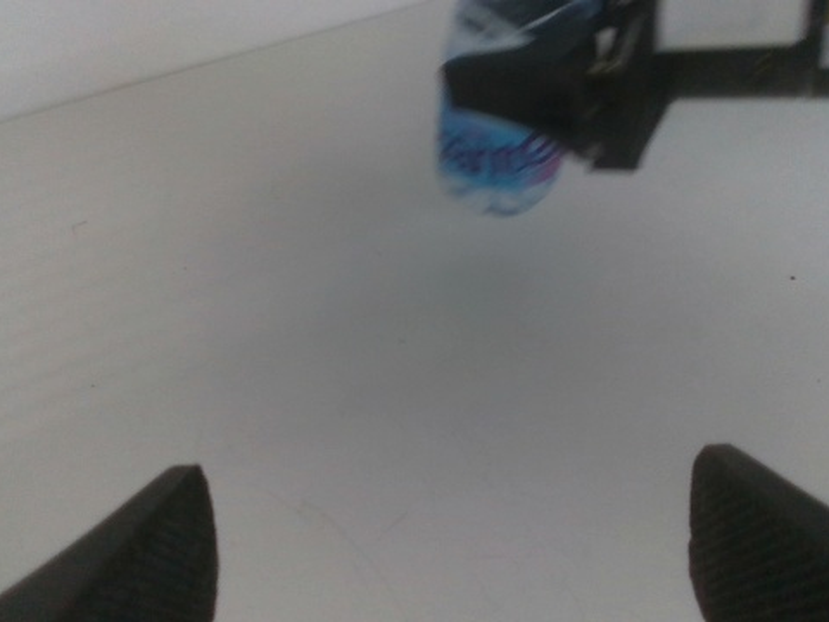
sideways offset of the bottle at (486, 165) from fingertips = Right 0.02m.
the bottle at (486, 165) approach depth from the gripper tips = 0.24m.
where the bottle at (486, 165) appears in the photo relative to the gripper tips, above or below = Above.
